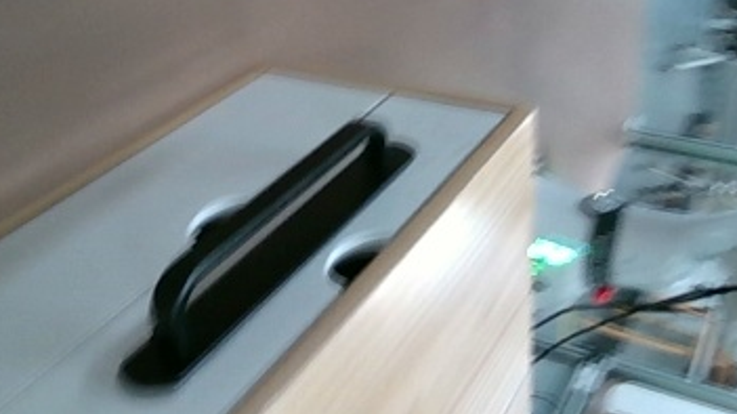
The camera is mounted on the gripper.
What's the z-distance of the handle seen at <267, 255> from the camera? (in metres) 0.371
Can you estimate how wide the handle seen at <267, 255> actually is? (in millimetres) 43
